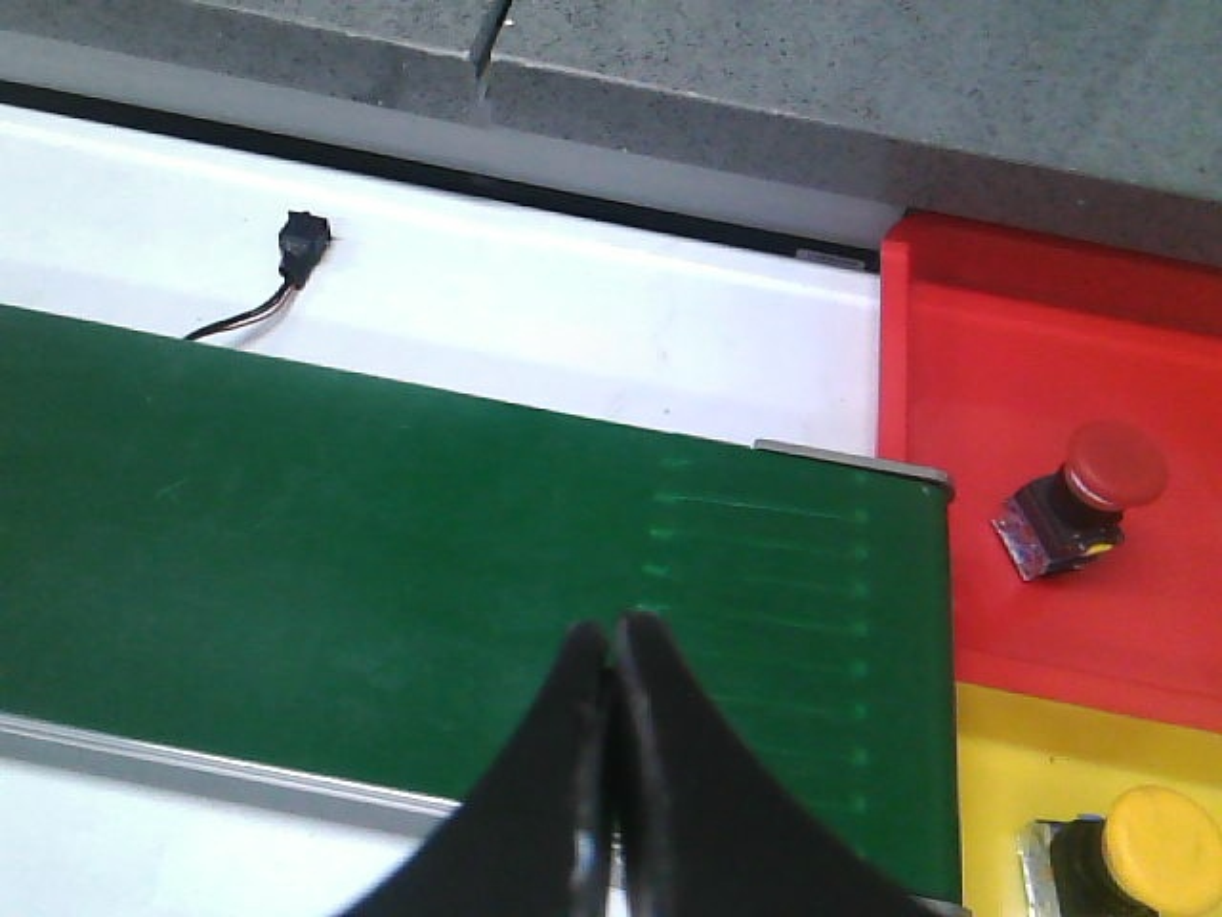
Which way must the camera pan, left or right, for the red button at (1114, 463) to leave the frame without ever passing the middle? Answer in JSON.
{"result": "left"}
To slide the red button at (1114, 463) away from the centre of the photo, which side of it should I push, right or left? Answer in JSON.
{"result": "left"}
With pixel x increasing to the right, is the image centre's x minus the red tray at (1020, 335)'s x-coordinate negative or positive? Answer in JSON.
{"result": "negative"}
